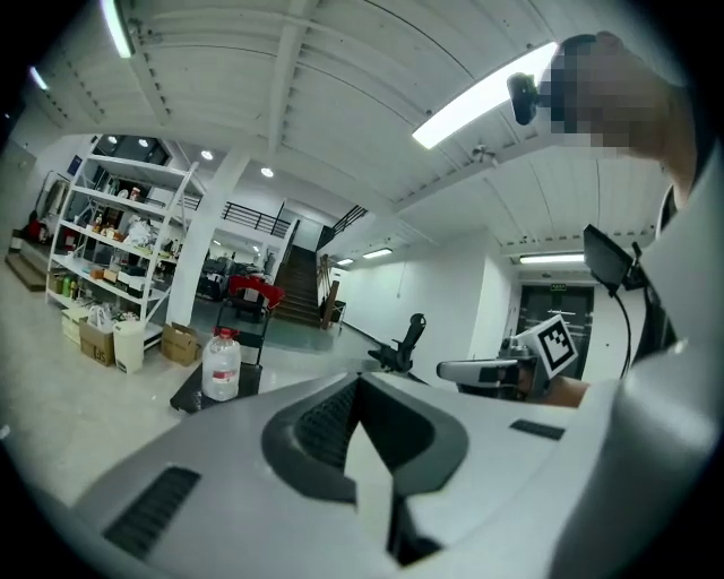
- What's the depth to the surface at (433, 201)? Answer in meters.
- Roughly 2.267 m from the viewpoint.
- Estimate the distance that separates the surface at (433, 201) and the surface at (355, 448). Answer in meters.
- That's roughly 3.064 m.
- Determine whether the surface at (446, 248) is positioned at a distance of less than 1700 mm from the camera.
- Nope.
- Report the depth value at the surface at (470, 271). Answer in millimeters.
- I'd say 2498 mm.
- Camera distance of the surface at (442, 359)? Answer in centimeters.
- 249.5 cm.
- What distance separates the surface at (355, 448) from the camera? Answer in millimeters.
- The camera is 1056 mm from the surface at (355, 448).
